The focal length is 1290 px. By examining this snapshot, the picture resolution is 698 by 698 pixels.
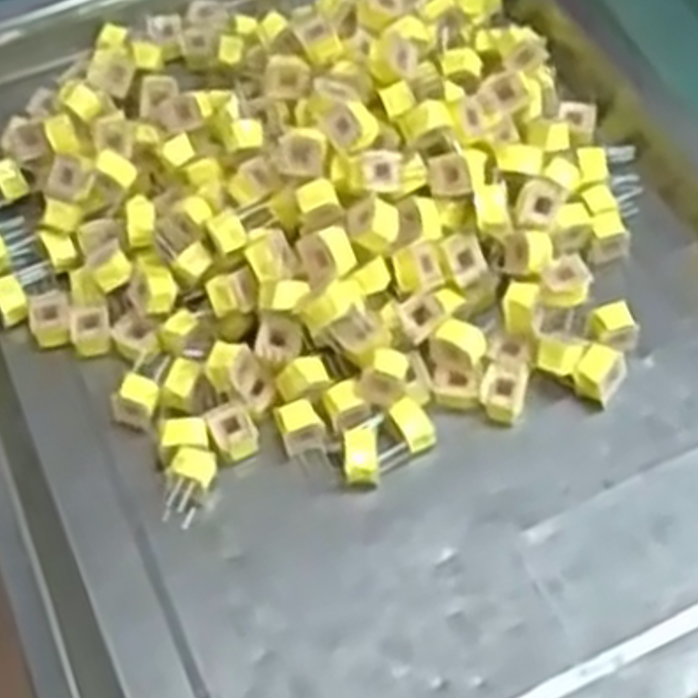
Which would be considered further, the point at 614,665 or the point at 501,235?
the point at 501,235

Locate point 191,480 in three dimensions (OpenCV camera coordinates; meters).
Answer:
(-0.051, 0.042, 0.417)

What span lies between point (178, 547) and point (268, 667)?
0.167 feet

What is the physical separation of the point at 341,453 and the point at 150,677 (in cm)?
9.3

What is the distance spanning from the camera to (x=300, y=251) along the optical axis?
0.434 m

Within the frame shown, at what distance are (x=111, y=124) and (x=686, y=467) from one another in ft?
0.797

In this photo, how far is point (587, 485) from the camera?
1.397ft

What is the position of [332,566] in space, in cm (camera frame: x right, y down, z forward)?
(-0.5, 6.9, 41.8)

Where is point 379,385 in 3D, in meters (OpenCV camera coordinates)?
(0.010, 0.012, 0.425)

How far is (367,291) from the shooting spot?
0.438 m

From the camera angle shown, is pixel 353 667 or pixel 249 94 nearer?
pixel 353 667

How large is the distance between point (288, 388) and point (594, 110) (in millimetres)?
173

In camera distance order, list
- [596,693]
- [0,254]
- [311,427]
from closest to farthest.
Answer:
[596,693] → [311,427] → [0,254]

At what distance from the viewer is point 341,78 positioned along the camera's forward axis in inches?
17.96

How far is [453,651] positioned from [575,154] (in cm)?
18.8

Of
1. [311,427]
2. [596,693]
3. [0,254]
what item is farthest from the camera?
[0,254]

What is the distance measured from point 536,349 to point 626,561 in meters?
0.074

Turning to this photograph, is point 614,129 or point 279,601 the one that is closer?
point 279,601

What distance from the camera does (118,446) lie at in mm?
447

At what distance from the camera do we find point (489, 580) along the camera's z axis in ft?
1.351

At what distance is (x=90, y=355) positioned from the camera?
45.8 cm

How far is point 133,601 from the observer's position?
16.33 inches

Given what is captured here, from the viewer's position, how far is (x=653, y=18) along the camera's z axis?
1.785 ft
